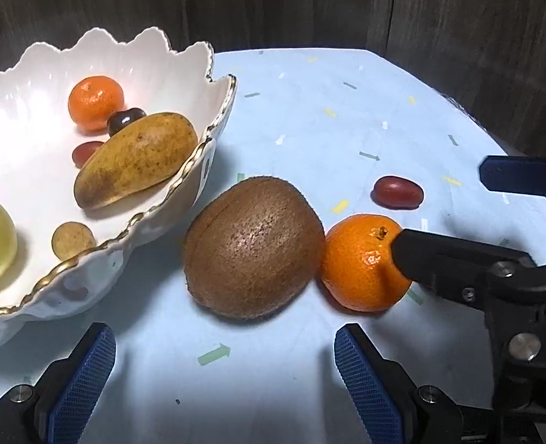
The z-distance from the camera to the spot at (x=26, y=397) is 5.9 cm.
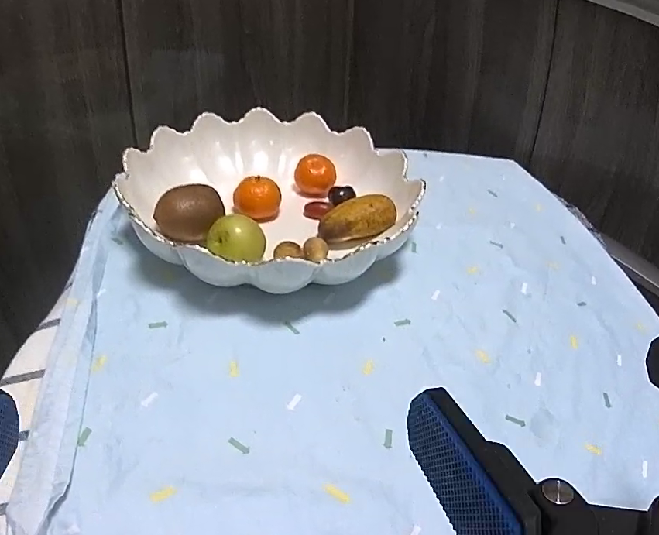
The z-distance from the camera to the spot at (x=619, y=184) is 58.6 cm.
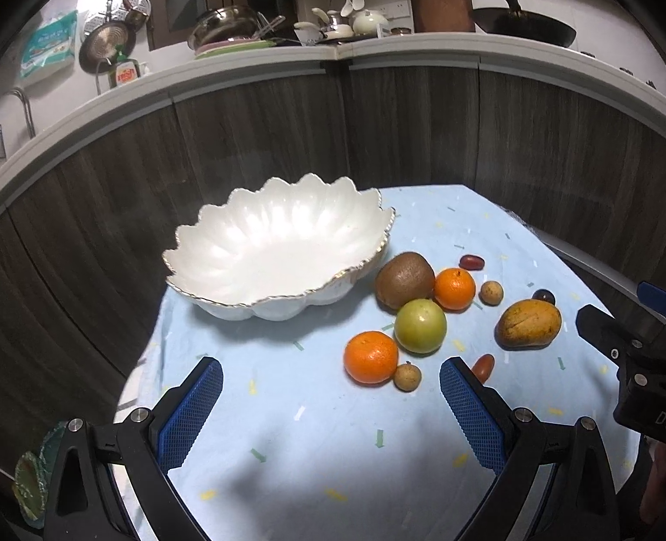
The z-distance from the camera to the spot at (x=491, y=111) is 39.0 cm.
